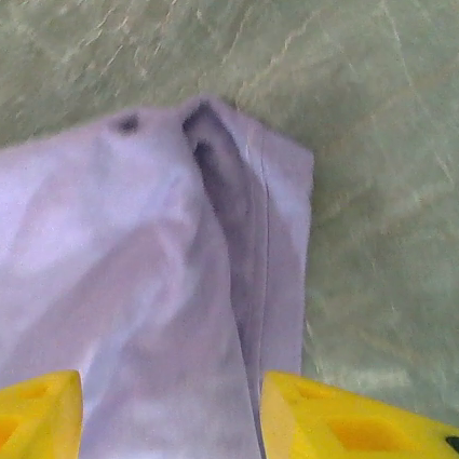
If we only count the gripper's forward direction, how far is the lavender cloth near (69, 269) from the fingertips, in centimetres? 7.7
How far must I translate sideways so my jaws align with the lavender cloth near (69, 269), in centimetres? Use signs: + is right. -4.1
